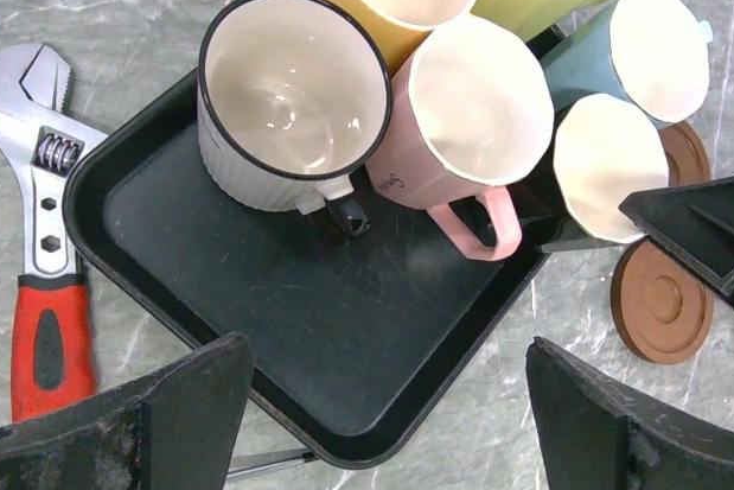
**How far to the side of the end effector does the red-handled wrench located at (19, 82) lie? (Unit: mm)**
196 mm to the left

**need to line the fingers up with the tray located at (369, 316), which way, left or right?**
Left

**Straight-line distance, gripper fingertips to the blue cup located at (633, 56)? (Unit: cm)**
24.9 cm

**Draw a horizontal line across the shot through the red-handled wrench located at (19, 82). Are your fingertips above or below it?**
Below

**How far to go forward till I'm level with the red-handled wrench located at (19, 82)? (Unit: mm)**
163 mm

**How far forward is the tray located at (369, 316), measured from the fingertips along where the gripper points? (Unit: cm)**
11.7 cm

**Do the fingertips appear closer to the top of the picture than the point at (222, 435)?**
Yes

